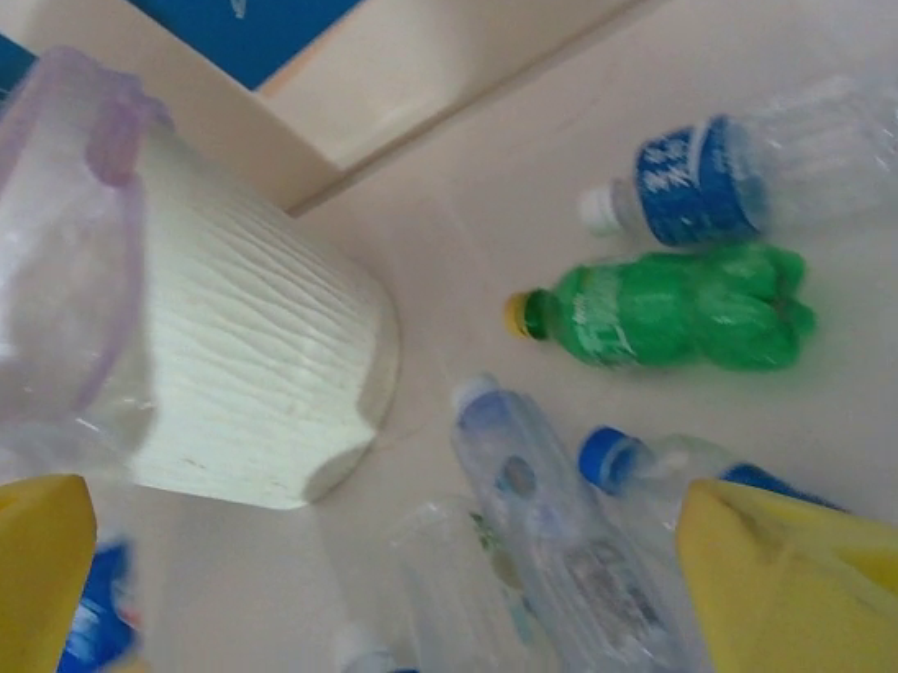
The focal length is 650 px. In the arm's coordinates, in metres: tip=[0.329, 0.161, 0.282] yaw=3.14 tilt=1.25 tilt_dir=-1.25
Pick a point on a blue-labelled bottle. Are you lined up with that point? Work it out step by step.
Blue-labelled bottle: at (815, 156)
Going straight down, the gripper lands: below the picture
Error right in the picture ~ 0.072 m
Error up in the picture ~ 0.191 m
Picture right, in the arm's axes = (cos(yaw), sin(yaw)) = (cos(3.14), sin(3.14)) = (-1.000, 0.002)
Picture up, in the arm's axes = (-sin(yaw), cos(yaw)) = (-0.002, -1.000)
Move = error right * picture right + error up * picture up = 0.072 * (-1.000, 0.002) + 0.191 * (-0.002, -1.000) = (-0.072, -0.191) m
New position = tip + move = (0.329, 0.161) + (-0.072, -0.191) = (0.257, -0.030) m
Distance to move = sqrt((-0.072)**2 + (-0.191)**2) = 0.204 m
Lined up (within 0.02 m)? 0.204 >= 0.02, so no
